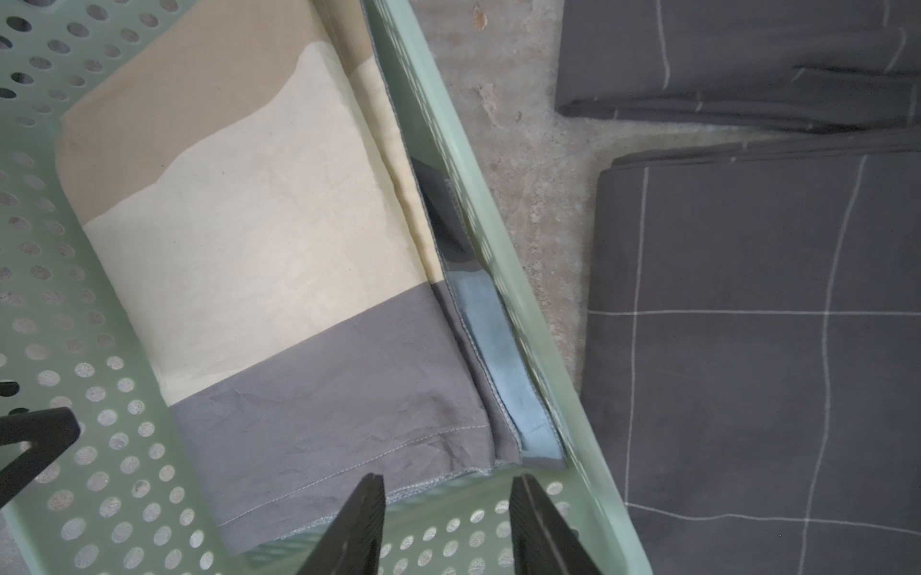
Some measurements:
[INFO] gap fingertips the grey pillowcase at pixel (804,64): 22.5 centimetres
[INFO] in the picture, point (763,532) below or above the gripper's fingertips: below
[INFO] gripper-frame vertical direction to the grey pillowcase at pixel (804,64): up
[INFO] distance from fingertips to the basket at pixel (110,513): 20.5 centimetres
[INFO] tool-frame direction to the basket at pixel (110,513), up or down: down
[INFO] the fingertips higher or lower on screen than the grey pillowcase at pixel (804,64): lower
